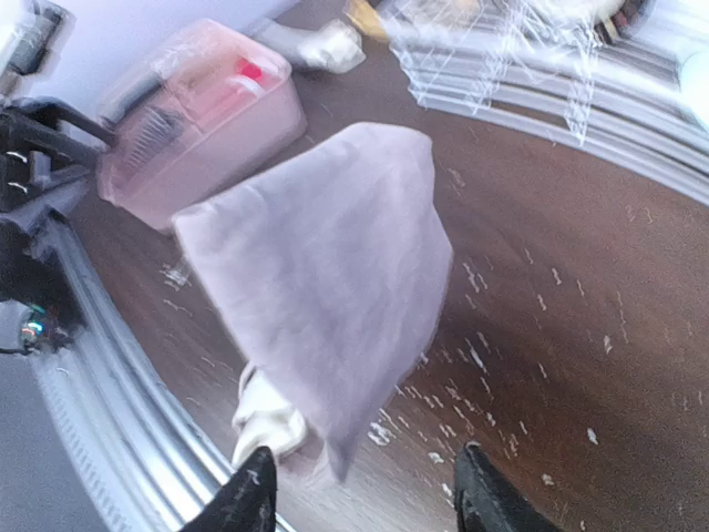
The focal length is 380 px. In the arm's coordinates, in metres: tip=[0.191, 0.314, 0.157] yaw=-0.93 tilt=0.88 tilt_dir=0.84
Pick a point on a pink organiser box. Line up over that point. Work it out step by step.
Pink organiser box: pixel (207, 108)
Where the gripper would land: (421, 444)
Gap right in the picture ~ -0.189 m
Gap up in the picture ~ 0.315 m
Picture right, in the arm's axes = (cos(yaw), sin(yaw)) = (cos(-0.93), sin(-0.93)) = (0.598, -0.802)
Picture up, in the arm's axes = (-sin(yaw), cos(yaw)) = (0.802, 0.598)
Move = gap right * picture right + gap up * picture up = -0.189 * (0.598, -0.802) + 0.315 * (0.802, 0.598) = (0.140, 0.340) m
Goal = tip + move = (0.191, 0.314) + (0.140, 0.340) = (0.331, 0.654) m
Distance to move = sqrt(0.140**2 + 0.340**2) = 0.368 m
Lined up before the move (within 0.02 m)? 0.368 >= 0.02, so no
